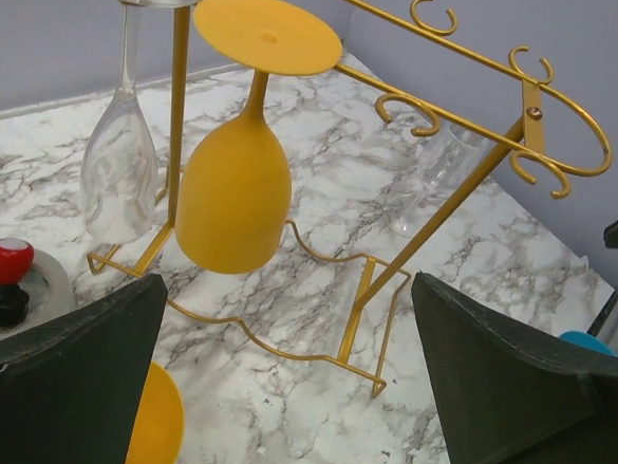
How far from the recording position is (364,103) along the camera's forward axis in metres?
0.807

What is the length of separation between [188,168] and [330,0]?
27.74 inches

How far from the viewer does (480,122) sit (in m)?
0.790

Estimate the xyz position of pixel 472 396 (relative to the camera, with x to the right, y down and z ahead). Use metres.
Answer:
(0.039, 0.039, 0.098)

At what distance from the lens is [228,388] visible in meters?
0.426

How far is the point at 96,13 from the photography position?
0.540 meters

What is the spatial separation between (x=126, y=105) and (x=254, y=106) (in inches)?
3.37

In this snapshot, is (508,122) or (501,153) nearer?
(501,153)

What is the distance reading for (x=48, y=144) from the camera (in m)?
0.538

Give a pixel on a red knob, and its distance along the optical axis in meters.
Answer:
(8, 262), 0.365 meters

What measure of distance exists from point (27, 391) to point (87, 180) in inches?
9.79

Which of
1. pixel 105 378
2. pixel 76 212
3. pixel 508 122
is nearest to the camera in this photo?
pixel 105 378

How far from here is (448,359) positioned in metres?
0.114

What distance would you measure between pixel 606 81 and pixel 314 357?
0.607 m

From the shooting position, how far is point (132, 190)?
0.295m

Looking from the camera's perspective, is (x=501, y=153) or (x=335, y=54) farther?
(x=501, y=153)

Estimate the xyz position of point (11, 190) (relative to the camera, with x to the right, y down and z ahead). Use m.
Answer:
(-0.353, -0.049, 0.484)

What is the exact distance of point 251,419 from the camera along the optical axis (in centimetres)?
41.6

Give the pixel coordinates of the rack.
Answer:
(463, 188)
